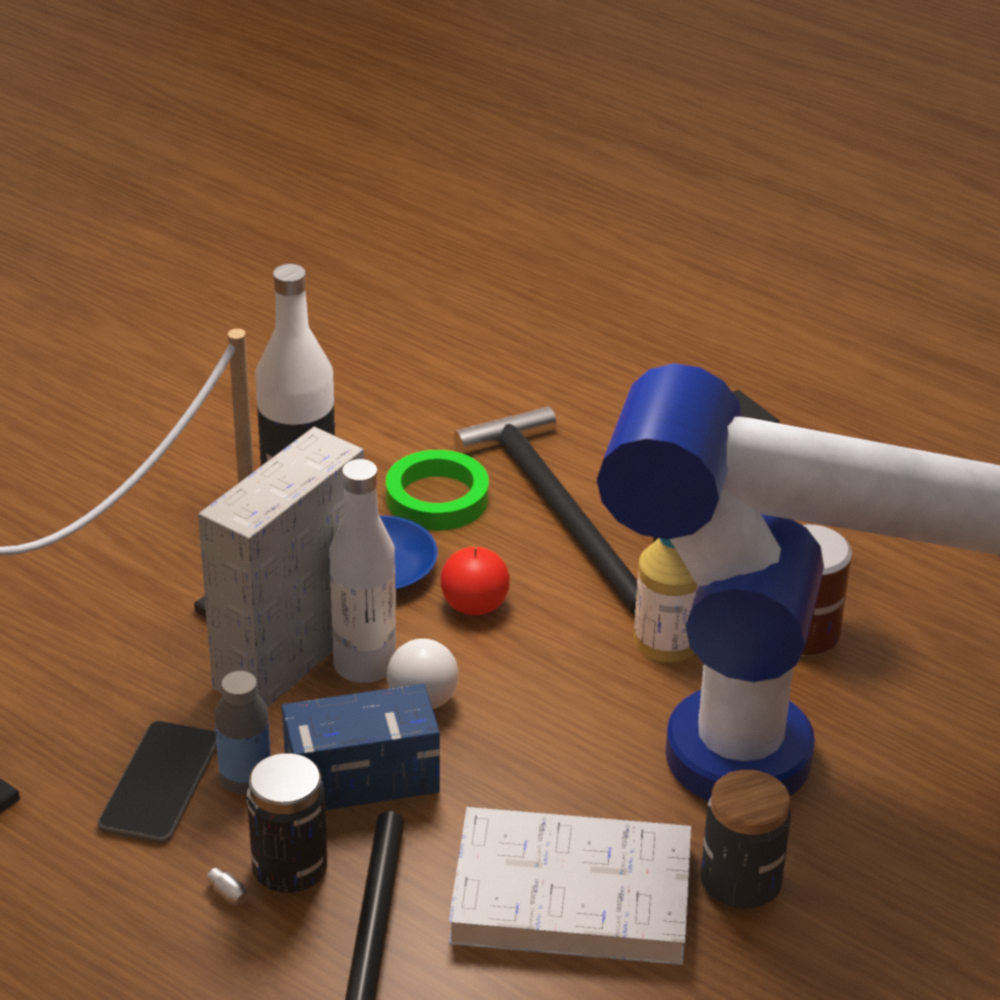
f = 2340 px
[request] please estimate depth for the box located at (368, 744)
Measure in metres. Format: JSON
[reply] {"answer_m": 2.04}
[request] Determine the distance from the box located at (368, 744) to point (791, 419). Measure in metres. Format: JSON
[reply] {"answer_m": 0.74}
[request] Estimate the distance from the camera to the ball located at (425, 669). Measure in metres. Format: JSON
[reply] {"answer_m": 2.14}
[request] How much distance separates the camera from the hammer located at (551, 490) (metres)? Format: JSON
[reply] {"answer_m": 2.42}
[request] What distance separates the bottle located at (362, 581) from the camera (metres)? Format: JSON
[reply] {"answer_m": 2.14}
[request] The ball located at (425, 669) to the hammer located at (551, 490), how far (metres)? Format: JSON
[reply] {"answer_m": 0.34}
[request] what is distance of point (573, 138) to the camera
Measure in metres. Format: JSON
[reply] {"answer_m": 3.05}
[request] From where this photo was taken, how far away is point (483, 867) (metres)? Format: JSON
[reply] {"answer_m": 1.99}
